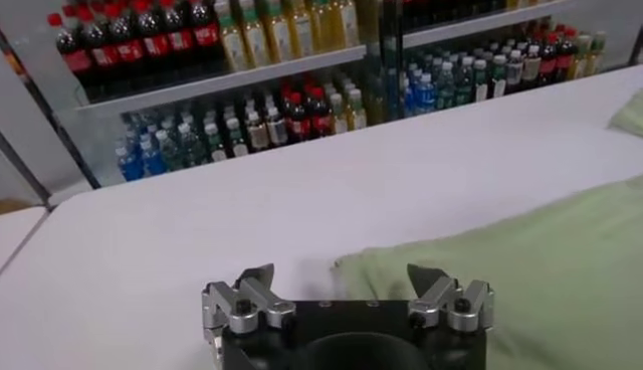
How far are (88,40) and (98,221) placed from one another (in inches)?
32.16

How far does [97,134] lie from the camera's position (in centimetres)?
105.7

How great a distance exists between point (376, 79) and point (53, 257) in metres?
0.979

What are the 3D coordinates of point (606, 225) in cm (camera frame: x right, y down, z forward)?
(21.3, 2.6, 24.5)

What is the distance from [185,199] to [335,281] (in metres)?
0.194

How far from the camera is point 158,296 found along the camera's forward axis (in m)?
0.248

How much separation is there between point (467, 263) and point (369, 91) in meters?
1.009

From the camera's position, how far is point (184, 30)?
935mm

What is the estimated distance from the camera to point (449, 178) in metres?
0.317

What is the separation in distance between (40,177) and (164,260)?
1.869m

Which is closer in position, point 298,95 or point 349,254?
point 349,254

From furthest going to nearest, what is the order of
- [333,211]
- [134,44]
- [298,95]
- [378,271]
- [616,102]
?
1. [298,95]
2. [134,44]
3. [616,102]
4. [333,211]
5. [378,271]

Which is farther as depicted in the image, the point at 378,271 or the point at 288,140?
the point at 288,140

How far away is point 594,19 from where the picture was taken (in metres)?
1.376

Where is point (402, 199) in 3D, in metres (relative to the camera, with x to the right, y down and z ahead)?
(0.073, 0.008, 0.302)

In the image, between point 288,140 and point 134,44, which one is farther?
point 288,140

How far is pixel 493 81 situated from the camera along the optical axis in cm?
123.8

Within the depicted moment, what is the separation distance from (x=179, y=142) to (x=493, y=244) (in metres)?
1.047

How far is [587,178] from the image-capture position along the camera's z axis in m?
0.291

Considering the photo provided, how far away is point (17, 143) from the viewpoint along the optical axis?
153.6 centimetres

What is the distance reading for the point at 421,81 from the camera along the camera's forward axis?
3.898 ft

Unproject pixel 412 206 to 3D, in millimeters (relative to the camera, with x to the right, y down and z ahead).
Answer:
(80, 14, 291)

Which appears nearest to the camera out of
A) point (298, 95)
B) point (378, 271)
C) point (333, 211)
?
point (378, 271)
